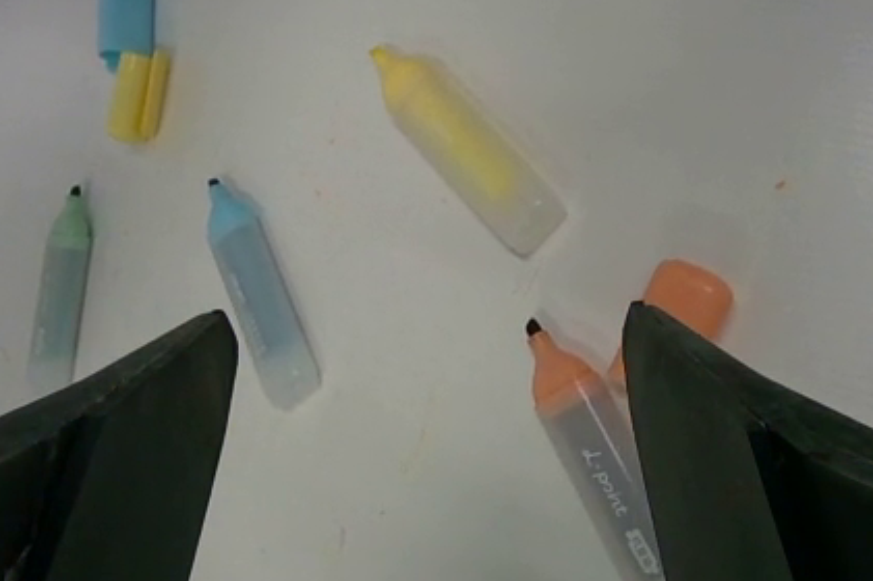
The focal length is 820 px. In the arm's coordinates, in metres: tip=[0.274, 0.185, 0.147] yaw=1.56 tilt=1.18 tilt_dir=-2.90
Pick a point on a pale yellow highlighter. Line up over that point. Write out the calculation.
Pale yellow highlighter: at (463, 154)
Where the gripper would land: (653, 363)
Gap right in the image: about -0.056 m
Gap up in the image: about 0.071 m
Image right, in the arm's axes = (cos(yaw), sin(yaw)) = (cos(1.56), sin(1.56)) = (0.011, 1.000)
Image up, in the arm's axes = (-sin(yaw), cos(yaw)) = (-1.000, 0.011)
Move = gap right * image right + gap up * image up = -0.056 * (0.011, 1.000) + 0.071 * (-1.000, 0.011) = (-0.072, -0.055) m
New position = tip + move = (0.274, 0.185) + (-0.072, -0.055) = (0.202, 0.130) m
Length of the move = sqrt((-0.072)^2 + (-0.055)^2) = 0.091 m
Already lined up (within 0.02 m)? 0.091 >= 0.02, so no
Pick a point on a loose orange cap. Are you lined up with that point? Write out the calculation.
Loose orange cap: at (685, 299)
Where the gripper would land: (653, 363)
Gap right in the image: about 0.016 m
Gap up in the image: about 0.016 m
Image right, in the arm's axes = (cos(yaw), sin(yaw)) = (cos(1.56), sin(1.56)) = (0.011, 1.000)
Image up, in the arm's axes = (-sin(yaw), cos(yaw)) = (-1.000, 0.011)
Move = gap right * image right + gap up * image up = 0.016 * (0.011, 1.000) + 0.016 * (-1.000, 0.011) = (-0.016, 0.016) m
New position = tip + move = (0.274, 0.185) + (-0.016, 0.016) = (0.258, 0.201) m
Length of the move = sqrt((-0.016)^2 + 0.016^2) = 0.023 m
Lined up (within 0.02 m)? 0.023 >= 0.02, so no
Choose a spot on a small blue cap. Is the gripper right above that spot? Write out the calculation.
Small blue cap: at (125, 15)
Where the gripper would land: (653, 363)
Gap right in the image: about -0.234 m
Gap up in the image: about 0.169 m
Image right, in the arm's axes = (cos(yaw), sin(yaw)) = (cos(1.56), sin(1.56)) = (0.011, 1.000)
Image up, in the arm's axes = (-sin(yaw), cos(yaw)) = (-1.000, 0.011)
Move = gap right * image right + gap up * image up = -0.234 * (0.011, 1.000) + 0.169 * (-1.000, 0.011) = (-0.172, -0.232) m
New position = tip + move = (0.274, 0.185) + (-0.172, -0.232) = (0.102, -0.047) m
Length of the move = sqrt((-0.172)^2 + (-0.232)^2) = 0.289 m
Lined up (within 0.02 m)? 0.289 >= 0.02, so no
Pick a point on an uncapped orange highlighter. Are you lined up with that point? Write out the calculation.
Uncapped orange highlighter: at (598, 455)
Where the gripper would land: (653, 363)
Gap right in the image: about -0.016 m
Gap up in the image: about -0.027 m
Image right, in the arm's axes = (cos(yaw), sin(yaw)) = (cos(1.56), sin(1.56)) = (0.011, 1.000)
Image up, in the arm's axes = (-sin(yaw), cos(yaw)) = (-1.000, 0.011)
Move = gap right * image right + gap up * image up = -0.016 * (0.011, 1.000) + (-0.027) * (-1.000, 0.011) = (0.027, -0.016) m
New position = tip + move = (0.274, 0.185) + (0.027, -0.016) = (0.301, 0.169) m
Length of the move = sqrt(0.027^2 + (-0.016)^2) = 0.031 m
Lined up (within 0.02 m)? 0.031 >= 0.02, so no
